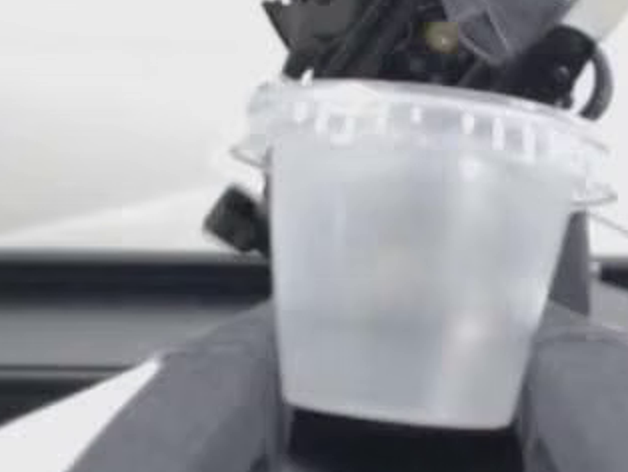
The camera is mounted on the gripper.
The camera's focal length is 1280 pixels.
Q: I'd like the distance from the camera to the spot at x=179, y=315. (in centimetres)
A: The spot at x=179, y=315 sits about 73.9 cm away.
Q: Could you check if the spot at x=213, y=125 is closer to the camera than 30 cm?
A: no
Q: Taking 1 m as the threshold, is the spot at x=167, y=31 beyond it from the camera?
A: no
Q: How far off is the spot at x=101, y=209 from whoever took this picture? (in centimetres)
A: I'd say 85.9 cm.
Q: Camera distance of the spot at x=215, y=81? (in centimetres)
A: The spot at x=215, y=81 sits about 82.3 cm away.
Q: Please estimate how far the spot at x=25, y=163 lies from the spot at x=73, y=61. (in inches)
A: Roughly 3.0 in in a straight line.
